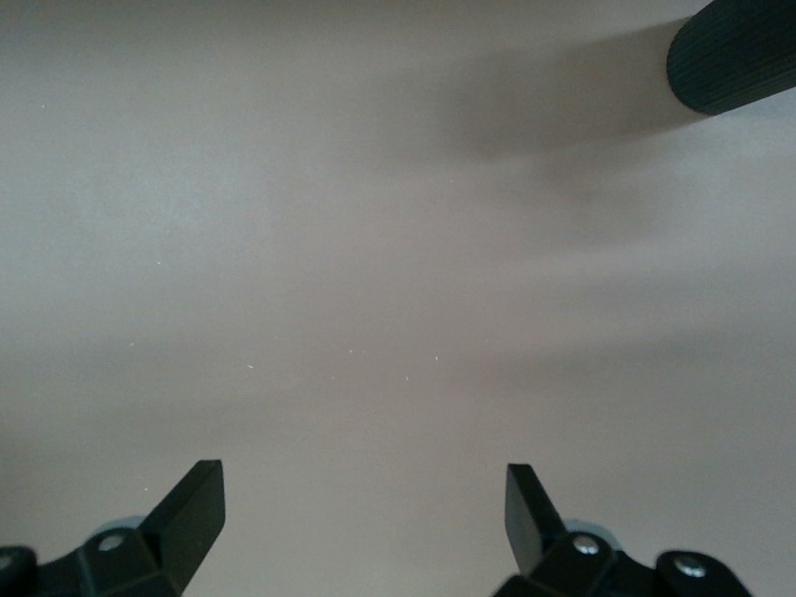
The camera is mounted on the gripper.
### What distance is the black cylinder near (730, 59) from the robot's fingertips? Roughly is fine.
417 mm

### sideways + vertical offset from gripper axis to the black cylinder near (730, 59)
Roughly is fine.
right: 268 mm; up: 222 mm

